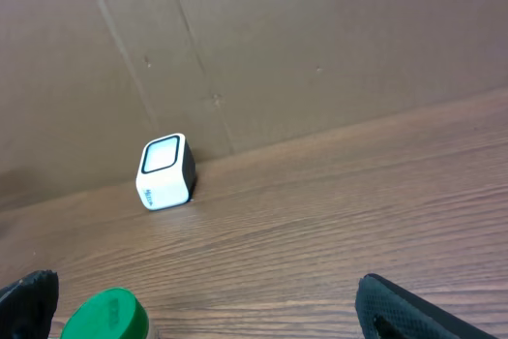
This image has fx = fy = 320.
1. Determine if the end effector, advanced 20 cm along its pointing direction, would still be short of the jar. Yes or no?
no
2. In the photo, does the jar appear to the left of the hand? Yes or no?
yes
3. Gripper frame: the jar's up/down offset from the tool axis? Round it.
down: 13 cm
